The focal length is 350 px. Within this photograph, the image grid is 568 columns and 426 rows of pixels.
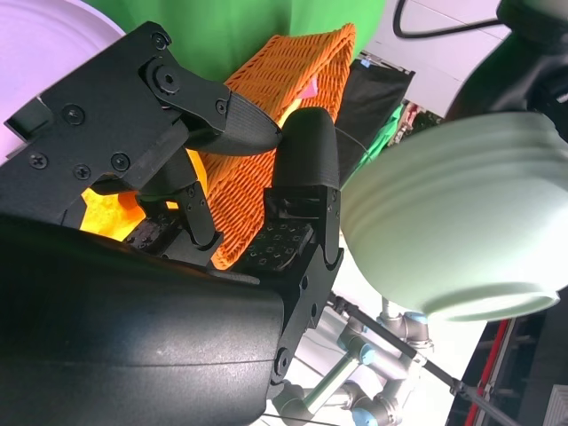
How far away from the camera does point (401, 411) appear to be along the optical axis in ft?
4.975

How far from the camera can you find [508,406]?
3.058m

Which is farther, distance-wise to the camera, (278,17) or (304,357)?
(304,357)

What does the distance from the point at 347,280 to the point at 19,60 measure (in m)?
1.942

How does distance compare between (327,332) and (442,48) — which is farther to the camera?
(442,48)

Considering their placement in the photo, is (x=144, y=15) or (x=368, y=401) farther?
(x=368, y=401)

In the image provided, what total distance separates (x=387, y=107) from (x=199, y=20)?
96.9cm

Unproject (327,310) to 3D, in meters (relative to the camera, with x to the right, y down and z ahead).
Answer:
(0.178, 0.443, 1.559)

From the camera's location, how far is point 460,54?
2.210 meters

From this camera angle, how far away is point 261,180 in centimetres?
45.4

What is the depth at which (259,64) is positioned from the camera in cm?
37.6

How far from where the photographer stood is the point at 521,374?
3.174 meters

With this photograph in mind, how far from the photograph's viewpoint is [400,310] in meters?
1.677

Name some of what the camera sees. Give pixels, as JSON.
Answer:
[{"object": "basket", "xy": [274, 114]}, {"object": "bowl", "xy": [462, 222]}]

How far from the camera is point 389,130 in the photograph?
1.214 metres

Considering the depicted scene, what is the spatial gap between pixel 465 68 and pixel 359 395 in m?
2.096

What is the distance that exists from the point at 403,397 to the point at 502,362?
229.0 cm

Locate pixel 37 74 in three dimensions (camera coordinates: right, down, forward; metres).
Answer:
(-0.140, -0.077, 0.191)
